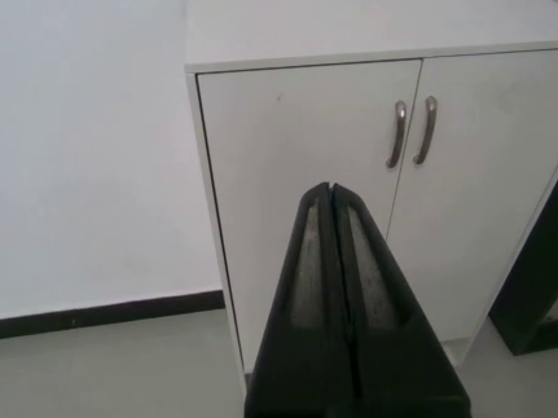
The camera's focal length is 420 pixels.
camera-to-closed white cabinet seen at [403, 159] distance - 21.7 in
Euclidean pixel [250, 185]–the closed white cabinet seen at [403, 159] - 8.0 in
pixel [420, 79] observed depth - 18.9 in
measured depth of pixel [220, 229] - 22.0 in
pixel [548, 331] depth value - 38.7 in
